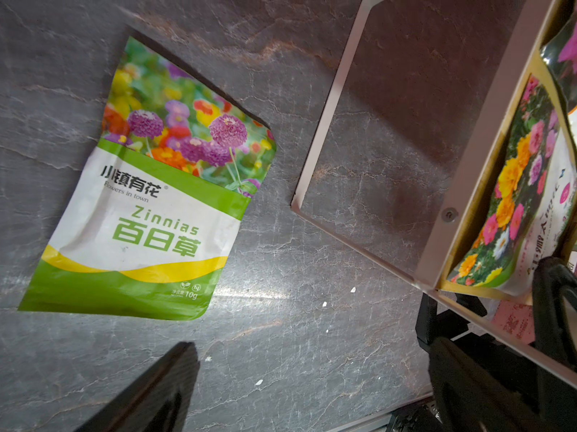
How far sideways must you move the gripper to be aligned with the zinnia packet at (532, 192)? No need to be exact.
13 centimetres to the right
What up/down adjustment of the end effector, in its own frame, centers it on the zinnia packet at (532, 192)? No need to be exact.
3 centimetres up
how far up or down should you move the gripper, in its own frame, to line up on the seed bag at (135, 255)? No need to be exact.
2 centimetres down
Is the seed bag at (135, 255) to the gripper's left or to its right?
left
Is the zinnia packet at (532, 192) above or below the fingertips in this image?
above
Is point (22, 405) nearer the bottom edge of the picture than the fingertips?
yes
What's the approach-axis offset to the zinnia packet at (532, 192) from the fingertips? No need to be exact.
approx. 7 centimetres
